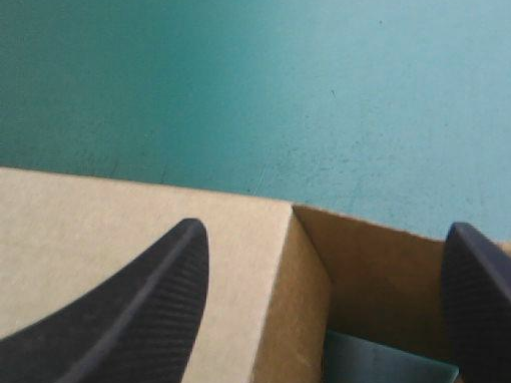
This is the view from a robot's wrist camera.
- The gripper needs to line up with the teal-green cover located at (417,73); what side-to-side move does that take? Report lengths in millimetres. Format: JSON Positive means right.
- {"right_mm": 88}
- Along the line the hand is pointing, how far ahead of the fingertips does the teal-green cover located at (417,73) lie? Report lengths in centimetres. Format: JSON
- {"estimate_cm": 34.0}
